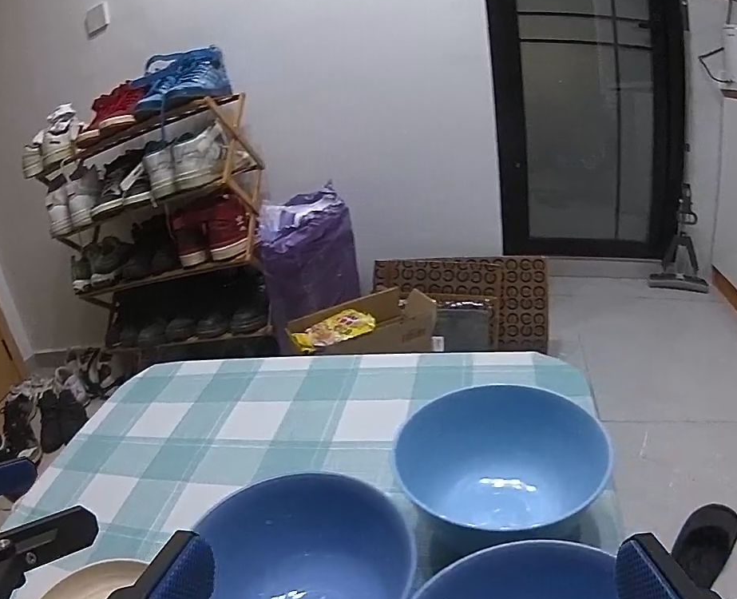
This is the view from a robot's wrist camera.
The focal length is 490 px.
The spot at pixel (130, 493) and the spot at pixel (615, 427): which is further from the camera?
The spot at pixel (615, 427).
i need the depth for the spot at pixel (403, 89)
~1.22 m.
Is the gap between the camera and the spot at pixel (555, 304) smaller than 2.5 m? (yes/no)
Yes.
